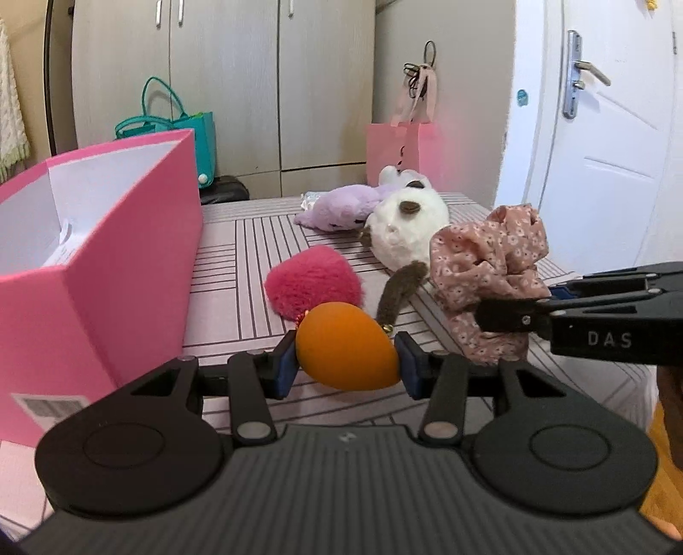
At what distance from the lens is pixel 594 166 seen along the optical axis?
631 millimetres

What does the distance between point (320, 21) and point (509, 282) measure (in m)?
1.075

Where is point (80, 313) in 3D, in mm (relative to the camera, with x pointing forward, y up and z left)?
(68, -15, 77)

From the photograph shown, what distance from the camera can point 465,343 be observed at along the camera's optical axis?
0.577ft

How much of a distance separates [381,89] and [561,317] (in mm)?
1136

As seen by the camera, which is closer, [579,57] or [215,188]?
[579,57]

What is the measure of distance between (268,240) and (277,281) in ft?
0.396

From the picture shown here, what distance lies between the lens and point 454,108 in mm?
687

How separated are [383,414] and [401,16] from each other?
1121 millimetres

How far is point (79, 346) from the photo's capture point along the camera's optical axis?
0.070 meters

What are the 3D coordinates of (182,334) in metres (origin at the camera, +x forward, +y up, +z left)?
(0.189, -0.048, 0.107)

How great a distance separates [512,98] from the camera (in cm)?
50.6

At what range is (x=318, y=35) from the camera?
866 millimetres

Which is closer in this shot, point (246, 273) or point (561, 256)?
point (246, 273)

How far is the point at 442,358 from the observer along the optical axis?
0.345ft

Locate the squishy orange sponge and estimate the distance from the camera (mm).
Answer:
(346, 347), 128 mm

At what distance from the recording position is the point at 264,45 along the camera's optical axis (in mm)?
821

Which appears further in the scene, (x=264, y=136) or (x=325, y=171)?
(x=325, y=171)
